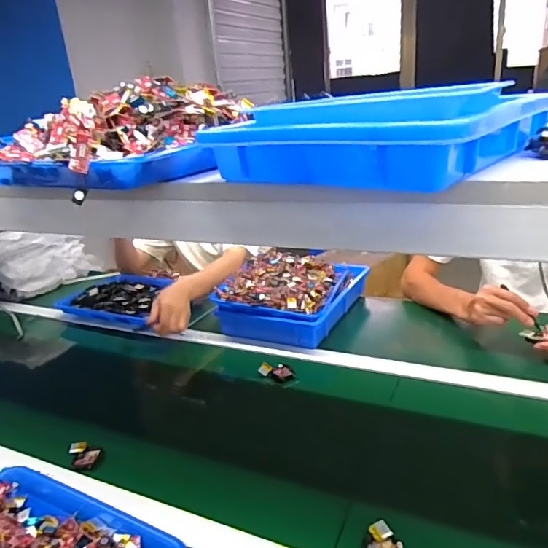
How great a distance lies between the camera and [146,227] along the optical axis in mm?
488

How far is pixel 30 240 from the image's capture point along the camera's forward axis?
129.1 cm

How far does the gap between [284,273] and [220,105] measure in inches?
24.22

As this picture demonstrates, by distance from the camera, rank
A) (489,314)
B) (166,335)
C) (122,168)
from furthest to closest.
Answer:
1. (166,335)
2. (489,314)
3. (122,168)

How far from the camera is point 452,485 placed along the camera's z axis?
3.727 feet

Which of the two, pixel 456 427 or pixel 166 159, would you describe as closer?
pixel 166 159

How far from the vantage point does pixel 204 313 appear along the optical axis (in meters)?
1.188

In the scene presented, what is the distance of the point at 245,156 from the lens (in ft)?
1.250

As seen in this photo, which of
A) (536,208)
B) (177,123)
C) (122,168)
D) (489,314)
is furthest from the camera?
(489,314)

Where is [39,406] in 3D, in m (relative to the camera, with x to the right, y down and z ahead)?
(-0.871, 0.493, 1.780)

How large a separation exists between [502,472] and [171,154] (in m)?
1.034

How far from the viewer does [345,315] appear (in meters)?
1.088

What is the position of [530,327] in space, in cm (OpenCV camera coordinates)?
(44.8, 9.4, 85.3)

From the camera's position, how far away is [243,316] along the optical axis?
3.277 feet

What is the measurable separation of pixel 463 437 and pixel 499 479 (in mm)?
111

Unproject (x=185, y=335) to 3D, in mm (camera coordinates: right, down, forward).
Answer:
(-187, 129, 1012)

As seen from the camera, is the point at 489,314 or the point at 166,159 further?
the point at 489,314

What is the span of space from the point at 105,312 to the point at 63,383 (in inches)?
33.88

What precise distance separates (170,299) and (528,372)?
702 millimetres

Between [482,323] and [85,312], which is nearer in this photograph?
[482,323]

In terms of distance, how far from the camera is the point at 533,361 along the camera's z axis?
90.5 cm

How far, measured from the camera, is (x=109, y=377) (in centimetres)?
196.3

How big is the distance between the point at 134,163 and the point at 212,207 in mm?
78
